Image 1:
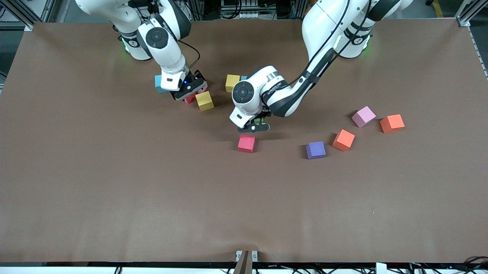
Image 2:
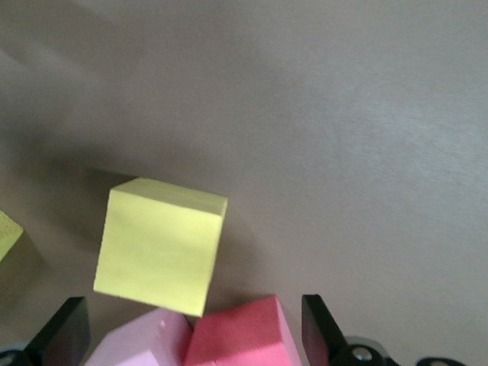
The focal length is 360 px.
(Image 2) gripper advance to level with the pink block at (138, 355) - 3.8 cm
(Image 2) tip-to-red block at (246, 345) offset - right: 2.7 cm / down: 4.8 cm / forward: 4.0 cm
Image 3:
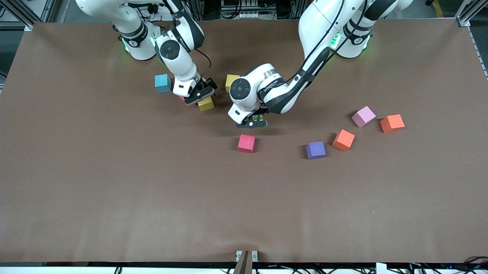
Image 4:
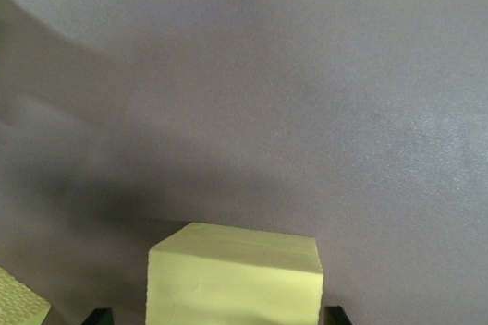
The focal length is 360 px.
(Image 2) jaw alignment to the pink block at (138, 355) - left: 3.6 cm / down: 5.2 cm
